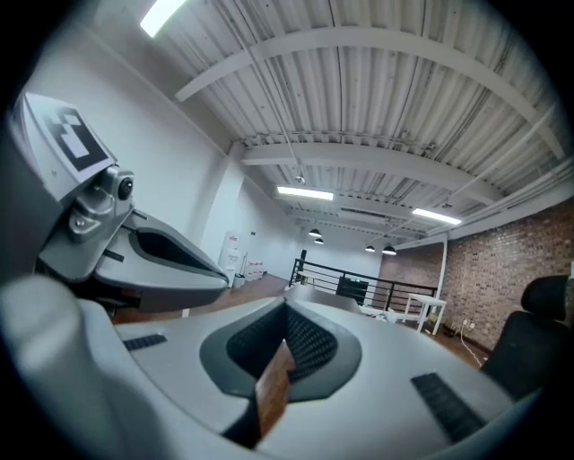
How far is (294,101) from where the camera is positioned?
4.643ft

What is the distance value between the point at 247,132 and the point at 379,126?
222.6cm

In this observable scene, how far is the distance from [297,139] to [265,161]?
2.301 ft

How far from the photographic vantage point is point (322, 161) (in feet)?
6.642

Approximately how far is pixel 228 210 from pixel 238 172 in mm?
827

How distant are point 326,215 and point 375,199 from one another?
2138mm

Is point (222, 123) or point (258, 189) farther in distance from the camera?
point (258, 189)

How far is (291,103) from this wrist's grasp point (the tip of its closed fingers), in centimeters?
220.8

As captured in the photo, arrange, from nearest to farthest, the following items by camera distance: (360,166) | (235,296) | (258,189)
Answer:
(360,166), (235,296), (258,189)

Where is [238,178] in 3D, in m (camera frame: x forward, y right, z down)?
(2.641, -1.014, -1.015)

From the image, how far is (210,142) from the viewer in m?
2.045

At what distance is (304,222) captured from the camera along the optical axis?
19.769 ft

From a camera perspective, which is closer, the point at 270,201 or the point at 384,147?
the point at 384,147

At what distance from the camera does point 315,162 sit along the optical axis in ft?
6.895

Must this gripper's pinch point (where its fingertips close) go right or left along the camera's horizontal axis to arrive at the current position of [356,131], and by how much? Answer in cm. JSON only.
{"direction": "right", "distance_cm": 103.5}

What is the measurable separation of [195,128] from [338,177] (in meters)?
3.035

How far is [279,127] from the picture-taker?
6.390 ft

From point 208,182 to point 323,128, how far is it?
2197 mm

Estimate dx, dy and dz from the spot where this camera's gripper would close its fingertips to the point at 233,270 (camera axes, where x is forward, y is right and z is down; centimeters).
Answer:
(278.9, -120.8, 95.1)

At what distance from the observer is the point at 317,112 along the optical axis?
152.4cm

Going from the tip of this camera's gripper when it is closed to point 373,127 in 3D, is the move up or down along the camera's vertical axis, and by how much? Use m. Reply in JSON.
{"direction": "up", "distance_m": 1.447}

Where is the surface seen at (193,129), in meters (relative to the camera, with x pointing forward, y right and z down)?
(1.671, -1.537, -1.599)

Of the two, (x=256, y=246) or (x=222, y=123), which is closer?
(x=222, y=123)

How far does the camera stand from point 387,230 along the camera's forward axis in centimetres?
451.7

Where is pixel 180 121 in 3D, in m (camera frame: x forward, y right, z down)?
(1.427, -1.625, -1.613)

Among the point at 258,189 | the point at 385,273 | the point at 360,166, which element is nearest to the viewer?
the point at 360,166

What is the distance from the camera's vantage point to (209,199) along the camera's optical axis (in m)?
2.252
